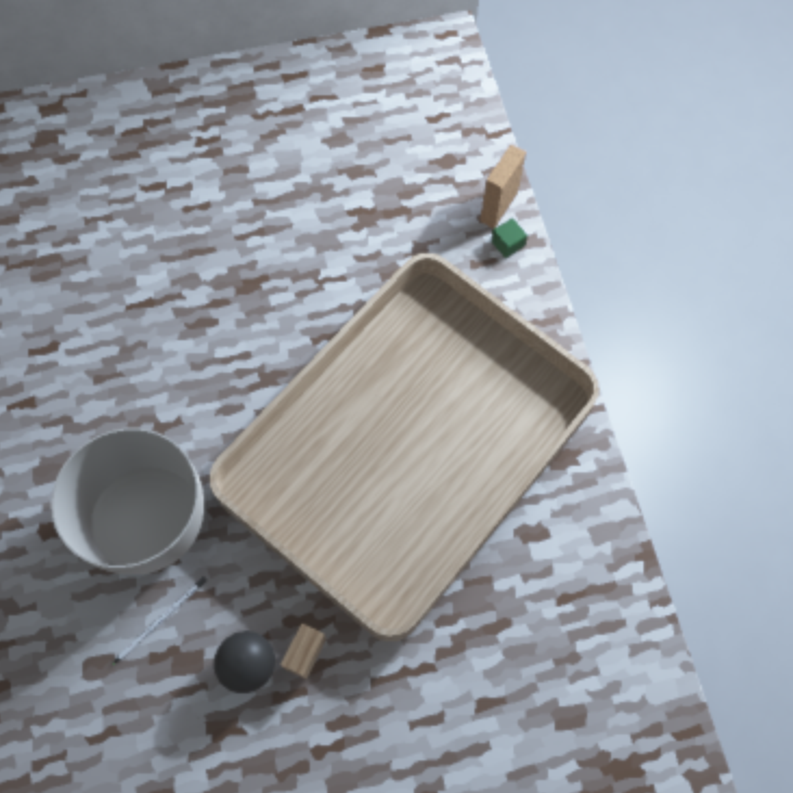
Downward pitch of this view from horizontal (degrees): 70
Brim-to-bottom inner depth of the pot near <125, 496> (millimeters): 95
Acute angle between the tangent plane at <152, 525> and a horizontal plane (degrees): 0
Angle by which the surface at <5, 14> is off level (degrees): 90
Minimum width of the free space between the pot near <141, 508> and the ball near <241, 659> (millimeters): 99
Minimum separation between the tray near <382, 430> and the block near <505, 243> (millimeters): 71
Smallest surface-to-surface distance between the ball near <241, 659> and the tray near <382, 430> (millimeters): 76
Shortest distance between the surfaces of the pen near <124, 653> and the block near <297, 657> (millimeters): 120
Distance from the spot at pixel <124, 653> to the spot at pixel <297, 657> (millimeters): 189
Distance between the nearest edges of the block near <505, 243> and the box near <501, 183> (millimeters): 10
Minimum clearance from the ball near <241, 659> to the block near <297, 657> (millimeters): 7
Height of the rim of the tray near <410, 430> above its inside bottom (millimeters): 43
